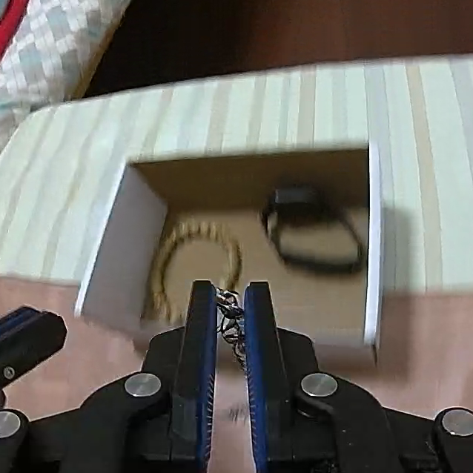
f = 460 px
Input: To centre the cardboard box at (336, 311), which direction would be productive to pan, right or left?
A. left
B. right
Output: B
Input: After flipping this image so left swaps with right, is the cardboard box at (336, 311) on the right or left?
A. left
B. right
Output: A
